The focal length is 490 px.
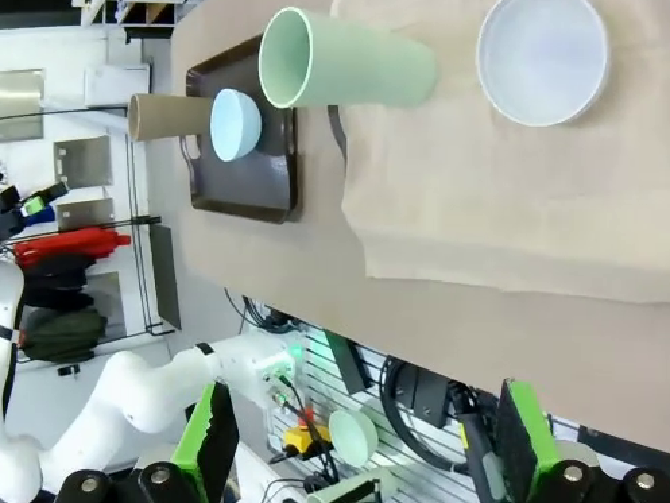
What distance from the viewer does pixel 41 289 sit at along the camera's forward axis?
12.078 feet

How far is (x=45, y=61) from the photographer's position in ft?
10.630

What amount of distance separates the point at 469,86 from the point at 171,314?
13.585ft

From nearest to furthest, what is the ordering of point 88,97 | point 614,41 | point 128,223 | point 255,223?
point 614,41 < point 255,223 < point 88,97 < point 128,223

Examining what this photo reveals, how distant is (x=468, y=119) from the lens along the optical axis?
1.452 ft

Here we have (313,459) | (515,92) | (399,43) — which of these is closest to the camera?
(515,92)

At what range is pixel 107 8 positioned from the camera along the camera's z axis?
2.925 meters

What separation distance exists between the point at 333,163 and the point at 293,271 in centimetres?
20.1

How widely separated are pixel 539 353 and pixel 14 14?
166.32 inches

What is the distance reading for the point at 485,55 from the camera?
0.373 metres

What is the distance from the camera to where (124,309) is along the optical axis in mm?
4228

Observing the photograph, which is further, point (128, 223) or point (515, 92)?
point (128, 223)

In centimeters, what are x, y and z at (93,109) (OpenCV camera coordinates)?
(-199.6, -116.7, 359.9)

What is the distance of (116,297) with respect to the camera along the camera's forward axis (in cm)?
416.3

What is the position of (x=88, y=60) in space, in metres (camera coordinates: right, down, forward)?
(-2.023, -1.559, 3.447)

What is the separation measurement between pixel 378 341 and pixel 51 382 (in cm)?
431.7

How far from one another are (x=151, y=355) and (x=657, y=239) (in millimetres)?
4653

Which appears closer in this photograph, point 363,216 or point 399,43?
point 399,43

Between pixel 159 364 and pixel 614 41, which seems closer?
pixel 614 41

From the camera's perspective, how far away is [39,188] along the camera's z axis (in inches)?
137.81

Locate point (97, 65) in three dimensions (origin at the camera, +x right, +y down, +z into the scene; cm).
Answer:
(-195.9, -152.6, 351.0)

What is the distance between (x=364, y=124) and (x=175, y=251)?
3.509 meters

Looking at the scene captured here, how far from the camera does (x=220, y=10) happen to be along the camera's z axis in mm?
833
